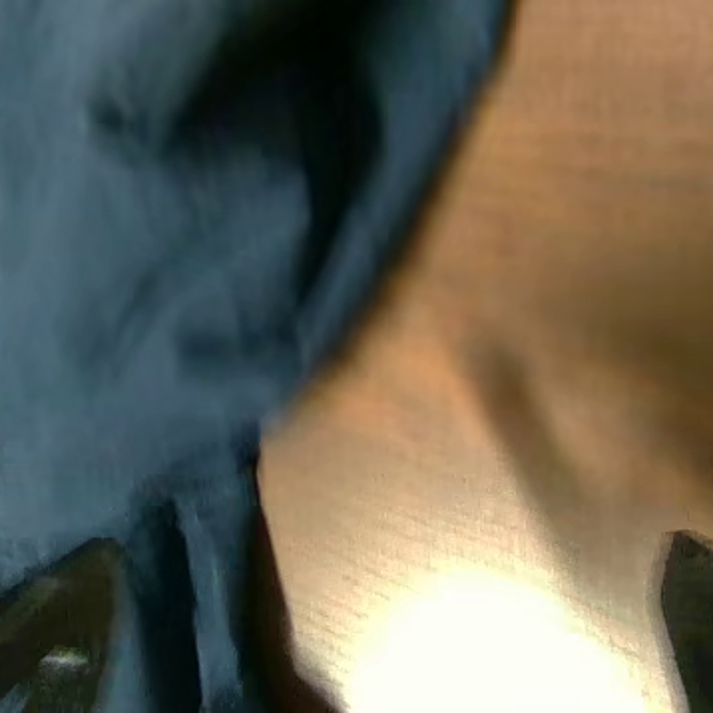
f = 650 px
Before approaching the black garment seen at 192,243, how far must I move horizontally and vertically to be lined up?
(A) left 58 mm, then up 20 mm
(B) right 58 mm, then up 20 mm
A
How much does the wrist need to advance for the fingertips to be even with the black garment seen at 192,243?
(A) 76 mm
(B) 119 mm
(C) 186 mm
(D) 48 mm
B
